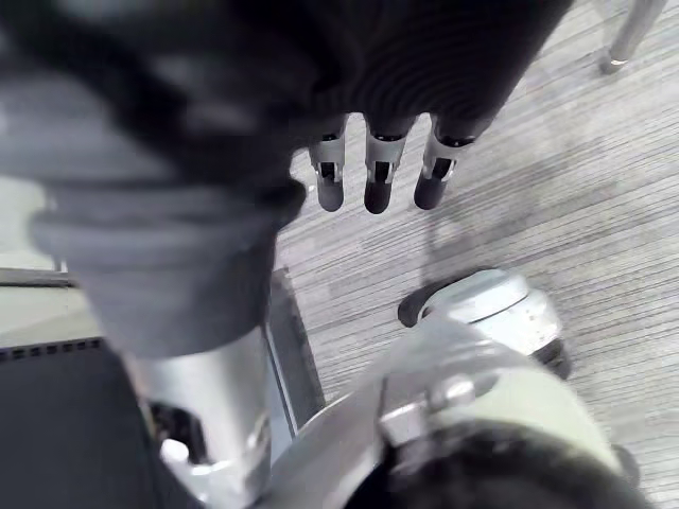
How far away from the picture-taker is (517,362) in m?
0.115

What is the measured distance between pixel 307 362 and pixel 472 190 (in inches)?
18.19

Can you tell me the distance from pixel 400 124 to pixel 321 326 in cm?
58.5

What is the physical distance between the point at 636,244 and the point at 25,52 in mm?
667

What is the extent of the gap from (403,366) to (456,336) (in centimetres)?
3.7

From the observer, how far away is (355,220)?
647 mm

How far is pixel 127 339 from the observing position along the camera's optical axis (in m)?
0.062

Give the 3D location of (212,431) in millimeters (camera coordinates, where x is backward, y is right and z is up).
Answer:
(-68, -25, -35)

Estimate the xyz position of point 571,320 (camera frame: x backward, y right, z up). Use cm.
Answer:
(-50.5, 37.8, -8.4)

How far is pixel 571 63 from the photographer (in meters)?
0.523

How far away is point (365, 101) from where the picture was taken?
0.238 feet

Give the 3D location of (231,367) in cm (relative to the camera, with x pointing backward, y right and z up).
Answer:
(-6.7, -2.0, -2.1)

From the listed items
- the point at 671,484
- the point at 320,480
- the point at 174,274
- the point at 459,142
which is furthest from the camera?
the point at 671,484

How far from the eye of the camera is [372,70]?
0.212 ft

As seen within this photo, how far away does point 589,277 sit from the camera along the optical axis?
19.65 inches

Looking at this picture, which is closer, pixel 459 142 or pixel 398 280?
pixel 459 142

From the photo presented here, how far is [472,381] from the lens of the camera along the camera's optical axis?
10.4cm

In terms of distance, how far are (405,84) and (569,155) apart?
1.953ft

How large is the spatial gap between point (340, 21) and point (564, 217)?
1.971 feet

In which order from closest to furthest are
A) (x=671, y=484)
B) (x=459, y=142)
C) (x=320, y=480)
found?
(x=320, y=480)
(x=459, y=142)
(x=671, y=484)

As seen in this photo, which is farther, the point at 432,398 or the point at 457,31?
the point at 432,398

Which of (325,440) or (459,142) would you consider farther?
(459,142)

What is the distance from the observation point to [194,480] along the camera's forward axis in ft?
0.237
